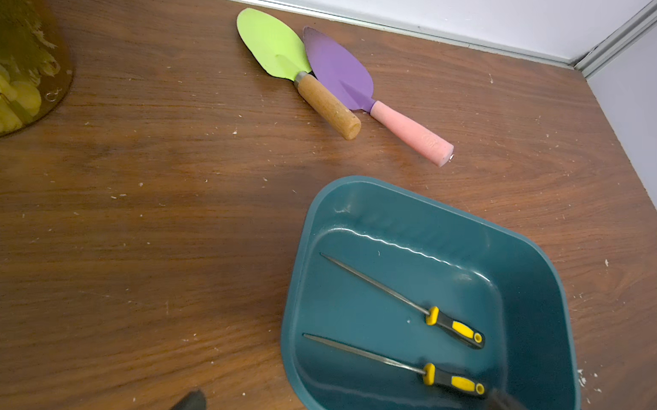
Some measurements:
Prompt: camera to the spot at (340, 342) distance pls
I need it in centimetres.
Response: roughly 23 cm

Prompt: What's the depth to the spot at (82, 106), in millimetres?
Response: roughly 256 mm

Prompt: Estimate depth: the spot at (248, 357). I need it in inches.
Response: roughly 8 in

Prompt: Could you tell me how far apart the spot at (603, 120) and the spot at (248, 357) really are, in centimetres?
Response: roughly 75 cm

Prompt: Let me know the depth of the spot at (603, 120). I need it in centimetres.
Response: roughly 57 cm

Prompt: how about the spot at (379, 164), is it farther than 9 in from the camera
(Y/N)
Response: Y

